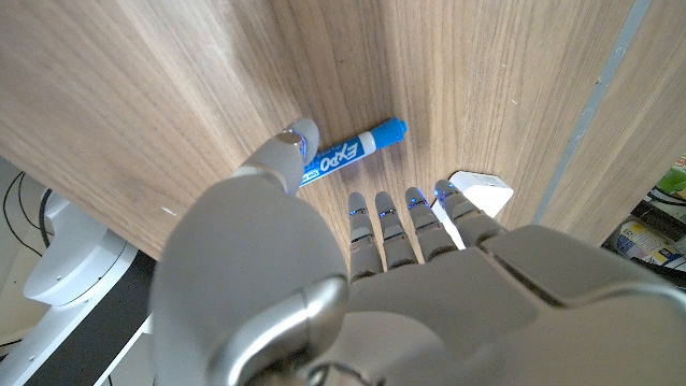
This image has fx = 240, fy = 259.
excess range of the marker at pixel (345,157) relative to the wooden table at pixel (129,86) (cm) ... 5.6
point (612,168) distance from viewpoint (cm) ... 34.8
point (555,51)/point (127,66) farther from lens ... point (555,51)
